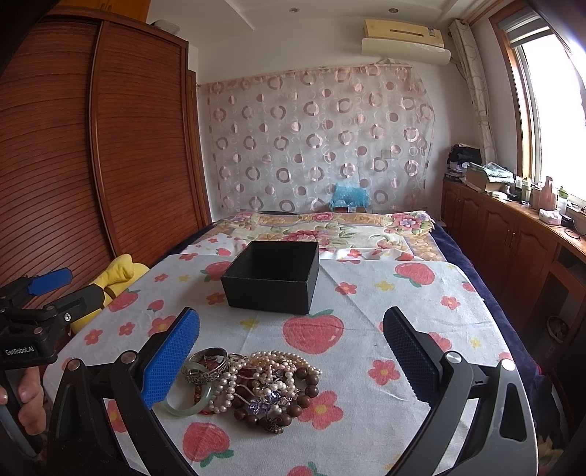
The strawberry-and-flower print bedsheet at (366, 351) is it farther from camera than pixel (429, 140)? Reply YES or NO.
NO.
Taking 80 cm as the threshold, is pixel (291, 110) beyond it from the camera? Reply YES or NO.
YES.
Going by depth from the camera, is pixel (337, 307) the nearer one relative to pixel (223, 58)? Reply YES or NO.
YES.
Can you tell how far pixel (378, 223) is from the camera?
Roughly 134 cm.
How far apart, point to point, are the strawberry-and-flower print bedsheet at (366, 351) and pixel (337, 307)?
Roughly 9 cm.
